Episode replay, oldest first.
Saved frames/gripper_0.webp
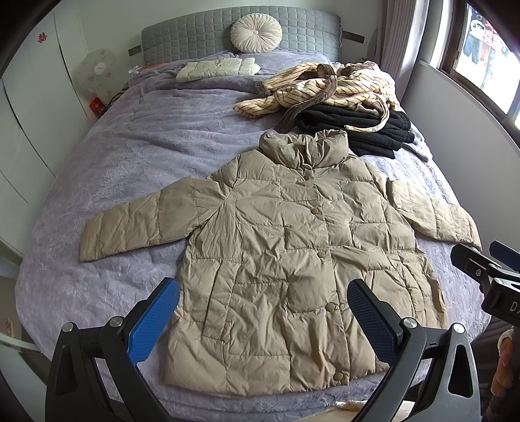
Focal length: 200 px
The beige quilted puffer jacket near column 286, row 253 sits 372 mm from the camera.
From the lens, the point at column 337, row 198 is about 459 mm away.
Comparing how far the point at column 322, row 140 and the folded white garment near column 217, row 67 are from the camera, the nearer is the point at column 322, row 140.
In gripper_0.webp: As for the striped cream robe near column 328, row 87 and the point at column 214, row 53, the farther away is the point at column 214, row 53.
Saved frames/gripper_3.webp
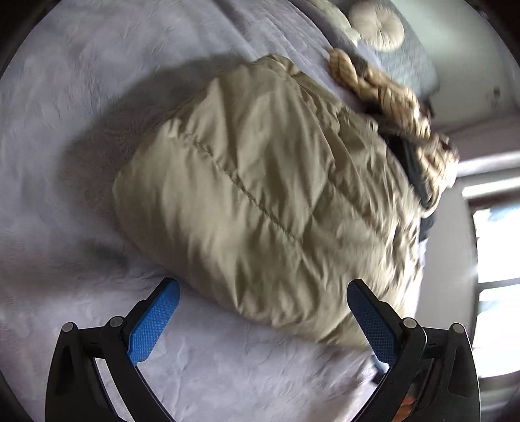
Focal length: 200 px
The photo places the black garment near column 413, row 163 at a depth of 401 mm.
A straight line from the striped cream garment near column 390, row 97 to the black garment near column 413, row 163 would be 180 mm long.
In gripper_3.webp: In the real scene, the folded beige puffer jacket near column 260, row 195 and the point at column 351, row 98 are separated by 473 mm, point to point.
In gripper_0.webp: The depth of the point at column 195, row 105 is 793 mm.
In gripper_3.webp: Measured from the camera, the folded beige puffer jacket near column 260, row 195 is 120 mm away.
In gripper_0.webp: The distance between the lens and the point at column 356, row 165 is 481 mm.
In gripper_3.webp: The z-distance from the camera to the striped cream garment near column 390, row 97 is 353 mm.
